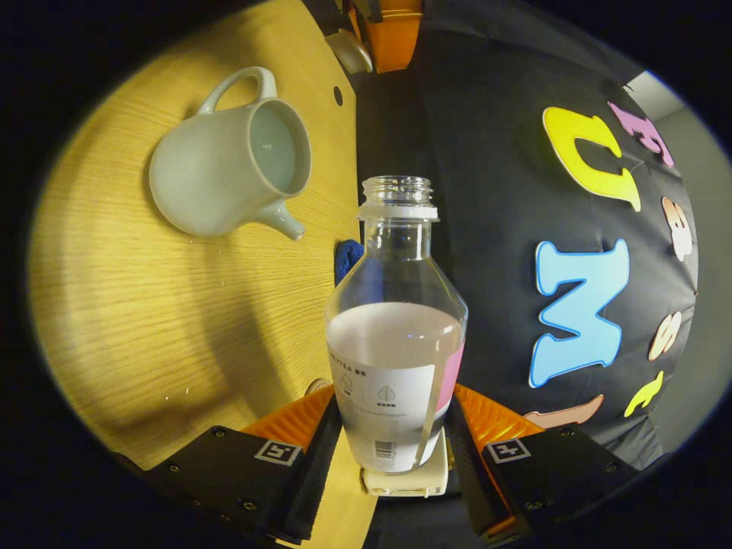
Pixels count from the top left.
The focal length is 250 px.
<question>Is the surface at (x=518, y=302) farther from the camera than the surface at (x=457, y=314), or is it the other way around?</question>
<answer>the surface at (x=518, y=302)</answer>
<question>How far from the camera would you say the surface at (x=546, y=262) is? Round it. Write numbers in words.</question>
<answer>thirty-five centimetres</answer>
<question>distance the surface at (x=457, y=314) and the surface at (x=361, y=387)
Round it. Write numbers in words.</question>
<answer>five centimetres</answer>
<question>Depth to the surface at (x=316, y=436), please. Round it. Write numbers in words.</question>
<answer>eight centimetres</answer>
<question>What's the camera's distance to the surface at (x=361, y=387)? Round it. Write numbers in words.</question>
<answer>eight centimetres</answer>
